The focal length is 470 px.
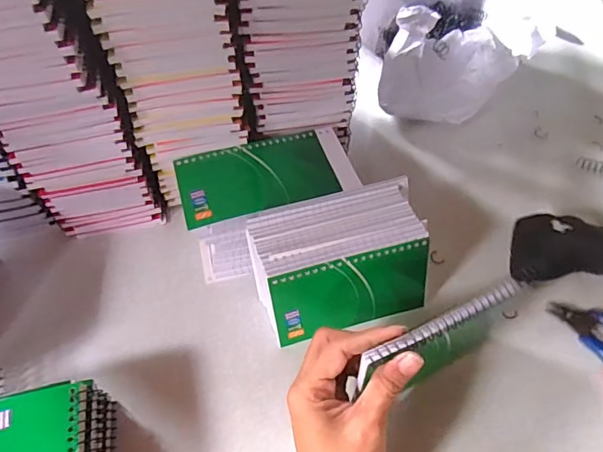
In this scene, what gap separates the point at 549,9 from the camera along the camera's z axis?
675mm

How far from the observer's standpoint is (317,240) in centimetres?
36.4

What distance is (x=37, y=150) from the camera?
36.7 cm

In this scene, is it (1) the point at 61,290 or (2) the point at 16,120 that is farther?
(1) the point at 61,290

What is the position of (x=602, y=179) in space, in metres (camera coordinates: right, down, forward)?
(0.317, -0.049, 0.484)

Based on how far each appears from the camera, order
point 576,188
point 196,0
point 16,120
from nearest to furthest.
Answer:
point 196,0
point 16,120
point 576,188

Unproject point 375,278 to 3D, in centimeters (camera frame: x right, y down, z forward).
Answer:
(5.9, 4.2, 37.2)

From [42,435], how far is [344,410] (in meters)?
0.191

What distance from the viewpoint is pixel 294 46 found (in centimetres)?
36.7

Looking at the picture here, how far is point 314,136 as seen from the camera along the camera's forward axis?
43.4cm

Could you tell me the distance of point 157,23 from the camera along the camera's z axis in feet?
1.048

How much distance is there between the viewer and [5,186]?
0.399 metres

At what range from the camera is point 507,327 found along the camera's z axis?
0.397 m

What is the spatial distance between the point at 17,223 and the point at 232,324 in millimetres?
222

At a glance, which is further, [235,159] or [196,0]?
[235,159]

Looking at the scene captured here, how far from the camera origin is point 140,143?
0.393m

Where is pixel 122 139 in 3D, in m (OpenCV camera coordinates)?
(-0.143, -0.069, 0.377)

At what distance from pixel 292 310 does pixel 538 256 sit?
8.99 inches

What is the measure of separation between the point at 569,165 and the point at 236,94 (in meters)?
0.365

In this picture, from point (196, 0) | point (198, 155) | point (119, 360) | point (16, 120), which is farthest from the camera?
point (198, 155)

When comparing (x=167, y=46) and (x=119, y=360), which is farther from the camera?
(x=119, y=360)

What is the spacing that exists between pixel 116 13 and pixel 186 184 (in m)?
0.140

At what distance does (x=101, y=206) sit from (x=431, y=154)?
34.6 centimetres
